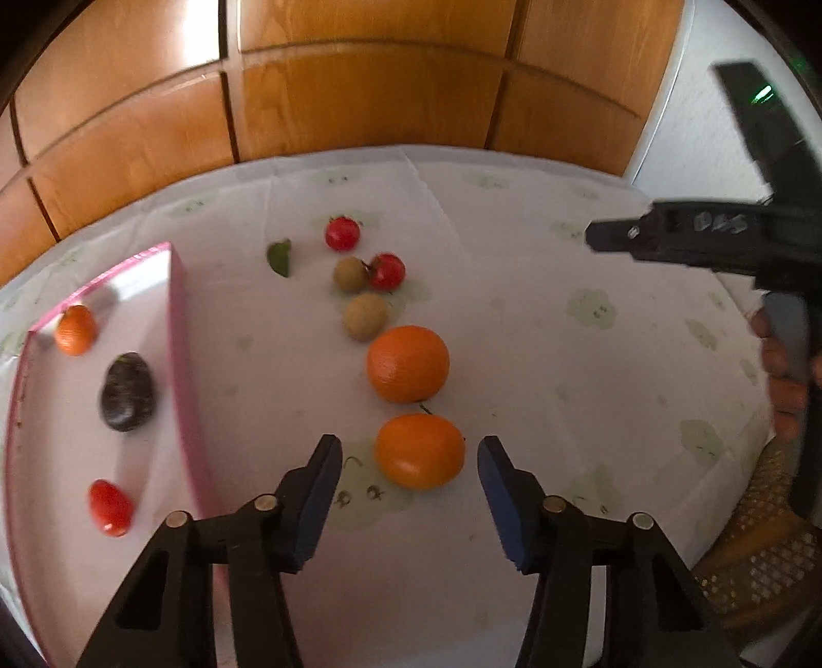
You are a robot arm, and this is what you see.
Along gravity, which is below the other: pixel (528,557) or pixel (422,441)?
Pixel (422,441).
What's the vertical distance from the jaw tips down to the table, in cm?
2.9 cm.
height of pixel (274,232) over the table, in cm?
0.0 cm.
